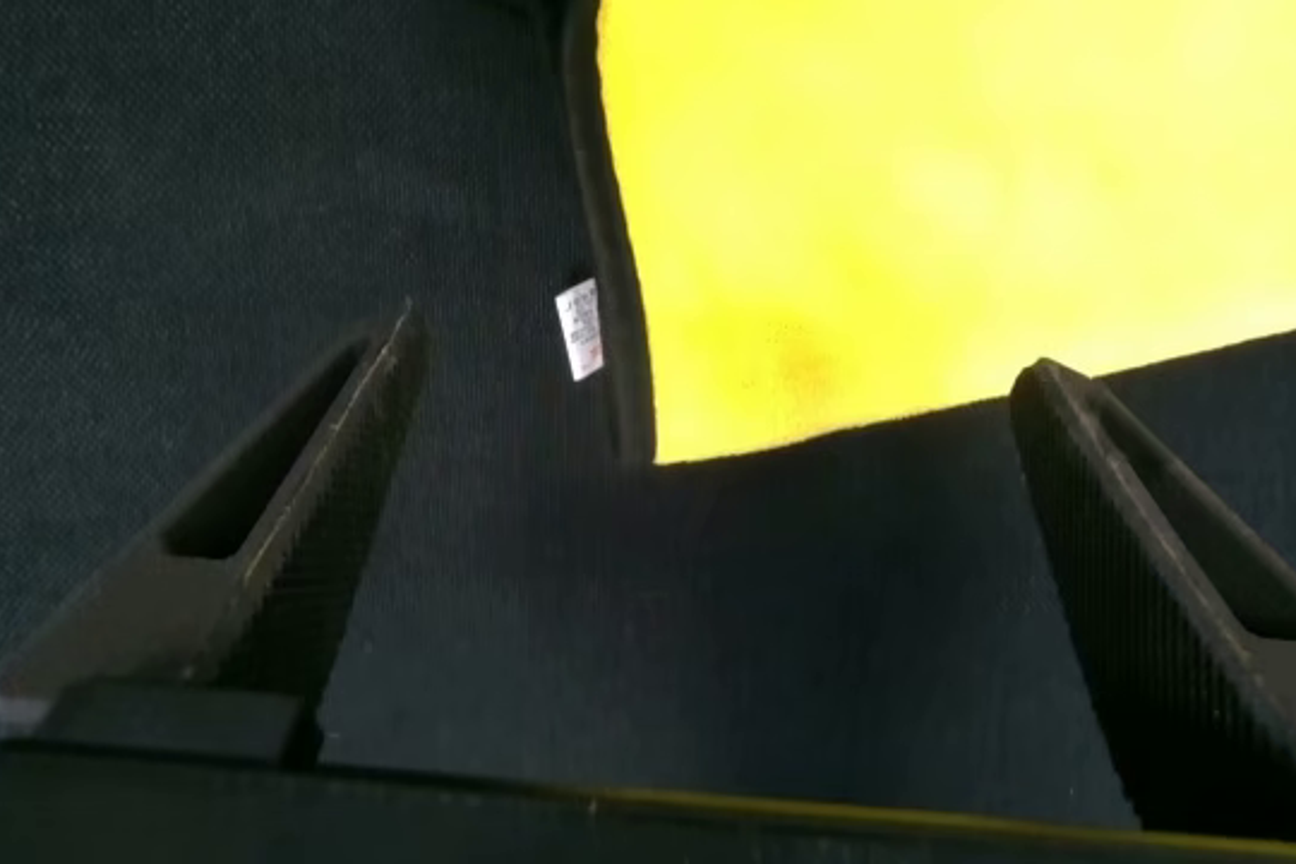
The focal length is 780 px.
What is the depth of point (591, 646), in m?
0.225
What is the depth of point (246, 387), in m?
0.197
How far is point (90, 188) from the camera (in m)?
0.184
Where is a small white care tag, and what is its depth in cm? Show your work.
Pixel: (579, 301)
Edge pixels: (575, 285), (585, 376)
Size in the image = √((585 − 575)² + (376 − 285)²) = 92 px
Physical size ≈ 2.4 cm
Distance = focal length × physical size ÷ size in the image = 780 × 2.4 ÷ 92 = 20.3 cm
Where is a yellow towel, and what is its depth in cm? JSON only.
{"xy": [956, 188], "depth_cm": 20.6}
